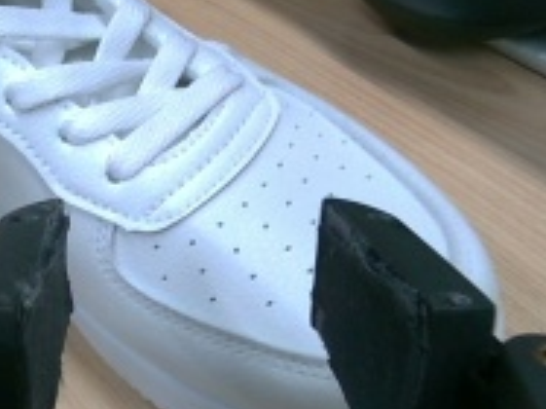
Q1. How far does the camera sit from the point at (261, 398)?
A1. 15.9 cm

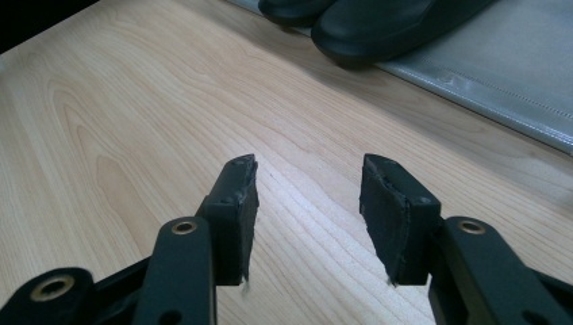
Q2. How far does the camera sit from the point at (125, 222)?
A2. 22.5 cm

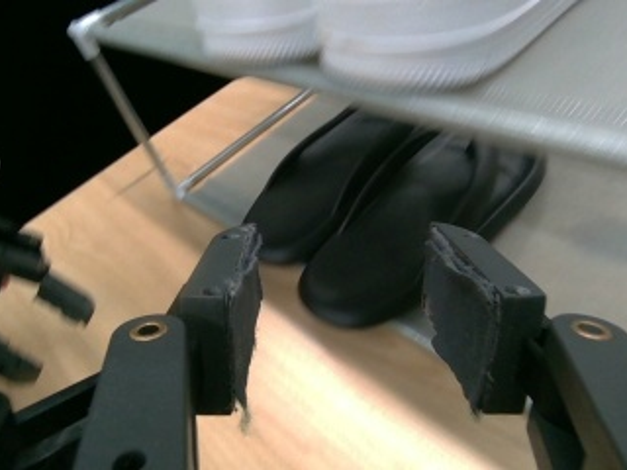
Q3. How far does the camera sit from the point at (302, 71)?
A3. 20.4 cm

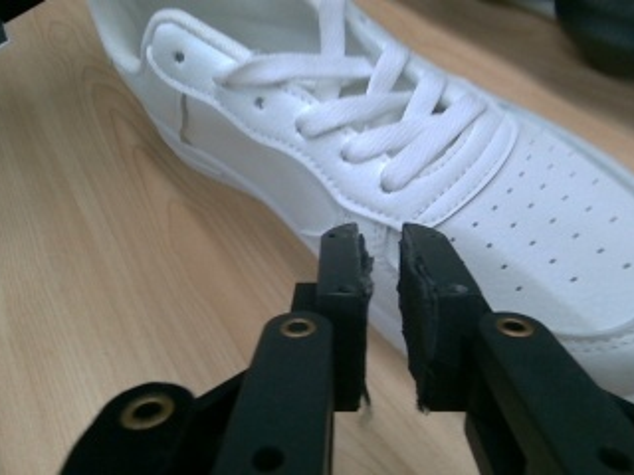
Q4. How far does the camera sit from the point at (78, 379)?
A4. 20.7 cm

